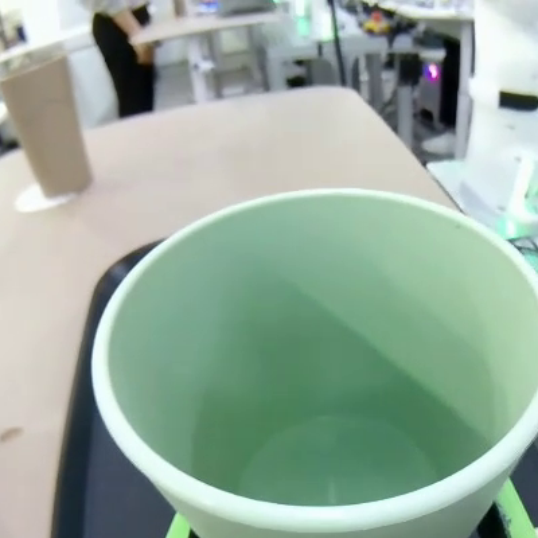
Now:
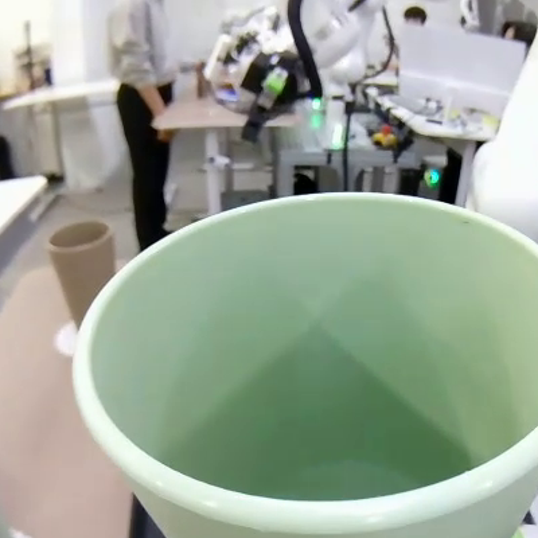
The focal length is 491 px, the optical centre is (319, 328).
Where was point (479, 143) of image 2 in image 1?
[474, 23]
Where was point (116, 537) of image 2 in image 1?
[63, 381]
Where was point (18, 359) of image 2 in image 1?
out of view
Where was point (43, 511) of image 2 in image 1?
out of view
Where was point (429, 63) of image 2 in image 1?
out of view
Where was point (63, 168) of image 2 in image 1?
hidden
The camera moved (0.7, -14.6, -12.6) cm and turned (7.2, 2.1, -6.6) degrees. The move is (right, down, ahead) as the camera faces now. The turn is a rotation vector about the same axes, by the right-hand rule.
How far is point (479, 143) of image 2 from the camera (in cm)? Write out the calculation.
In image 1: (474, 23)
Lens distortion: too large to triangulate
Estimated depth ~ 202.7 cm
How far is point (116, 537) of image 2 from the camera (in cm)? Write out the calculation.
In image 1: (63, 381)
Lens distortion: too large to triangulate
Estimated depth ~ 40.6 cm
